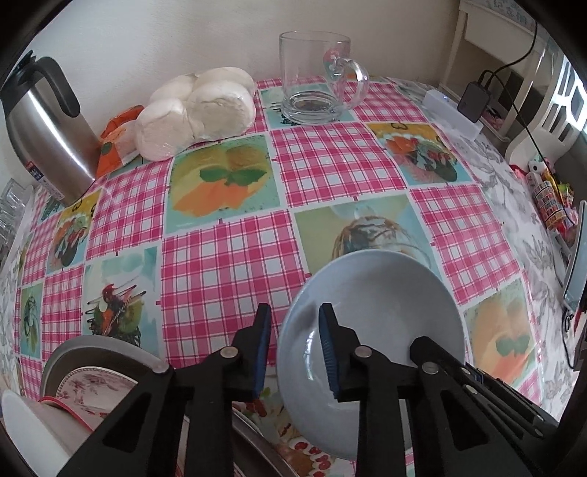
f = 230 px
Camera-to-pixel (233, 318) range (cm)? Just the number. 15.9
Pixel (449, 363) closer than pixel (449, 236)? yes
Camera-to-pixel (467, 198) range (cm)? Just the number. 19.8
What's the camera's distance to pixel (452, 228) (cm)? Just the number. 18.3
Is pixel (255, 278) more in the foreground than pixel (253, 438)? no
